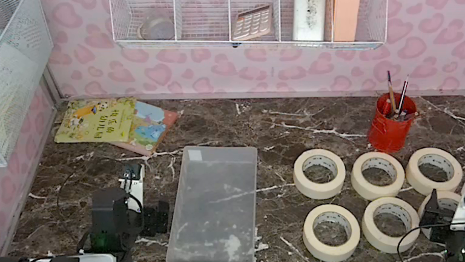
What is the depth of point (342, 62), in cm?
119.3
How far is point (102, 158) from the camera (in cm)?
110.7
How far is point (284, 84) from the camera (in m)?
1.250
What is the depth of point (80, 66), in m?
1.199
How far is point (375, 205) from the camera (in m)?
0.981
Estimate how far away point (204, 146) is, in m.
1.134
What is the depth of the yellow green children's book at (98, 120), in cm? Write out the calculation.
Real size ~ 19.9 cm
Edge pixels: (60, 120), (135, 120)
Size in pixels = 135 - 60 = 75 px
Focal length ~ 450 px
Distance = focal length * real size / size in pixels = 450 * 19.9 / 75 = 119.4 cm
